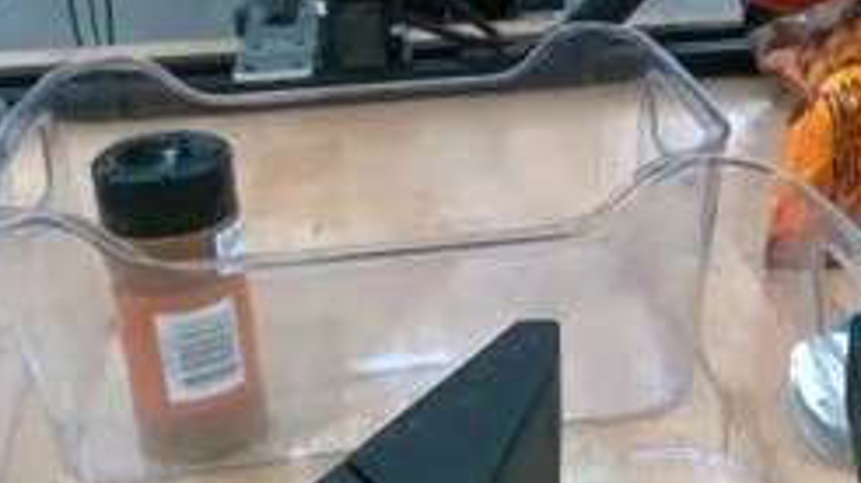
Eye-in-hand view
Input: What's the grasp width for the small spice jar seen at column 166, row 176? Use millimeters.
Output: approximately 41 millimeters
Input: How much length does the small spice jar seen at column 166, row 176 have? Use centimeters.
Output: approximately 11.4 centimeters
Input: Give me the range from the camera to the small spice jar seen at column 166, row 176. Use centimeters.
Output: approximately 36.2 centimeters
